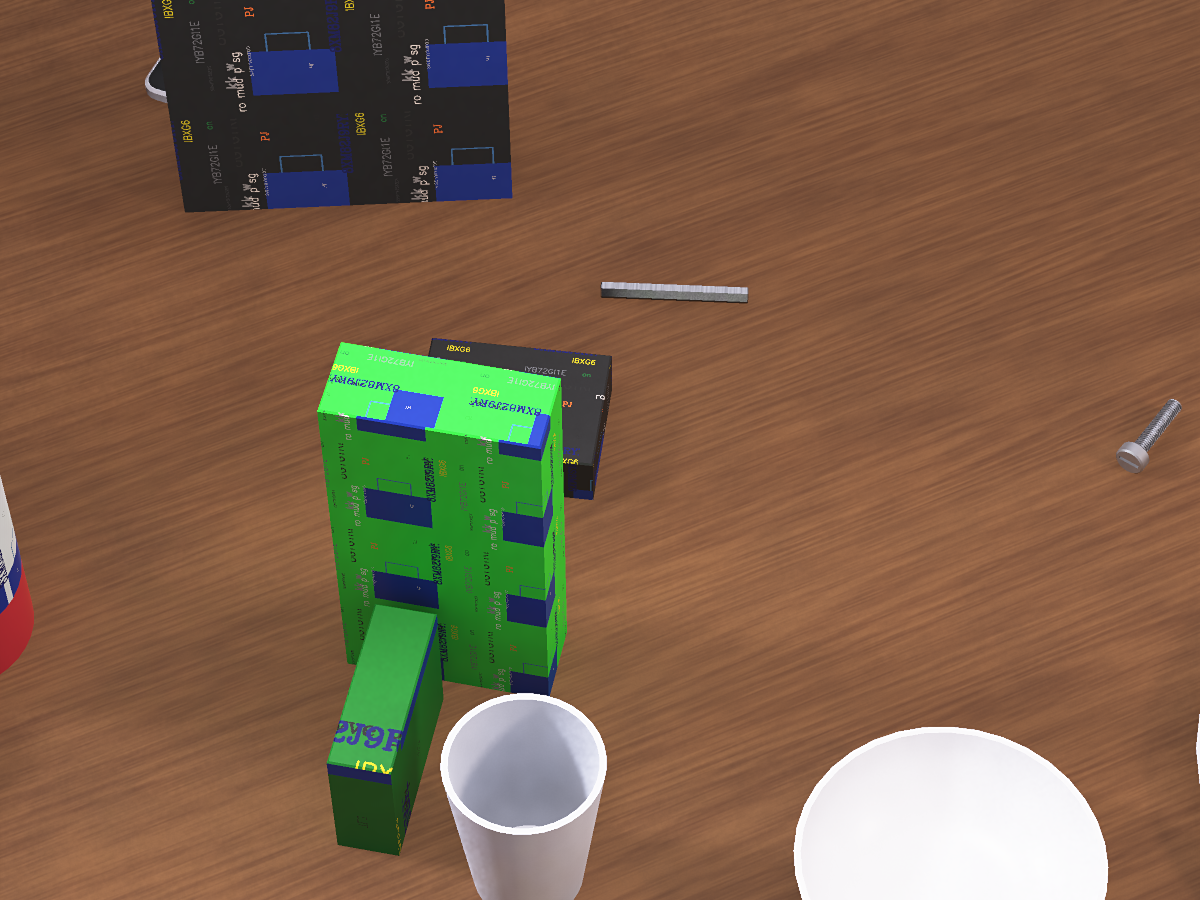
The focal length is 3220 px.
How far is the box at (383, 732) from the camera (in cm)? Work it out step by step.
Physical size ≈ 10.9 cm
Edges: (352, 847), (418, 611)
Apparent size = √((418 - 352)² + (847 - 611)²) = 245 px
Distance from the camera = focal length × physical size / apparent size = 3220 × 10.9 / 245 = 143.3 cm
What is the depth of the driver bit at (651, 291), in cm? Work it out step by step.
Physical size ≈ 7.4 cm
Edges: (600, 289), (747, 295)
Apparent size = √((747 - 600)² + (295 - 289)²) = 147 px
Distance from the camera = focal length × physical size / apparent size = 3220 × 7.4 / 147 = 162.1 cm
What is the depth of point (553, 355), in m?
1.563
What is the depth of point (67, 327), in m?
1.613
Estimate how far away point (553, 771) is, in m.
1.399
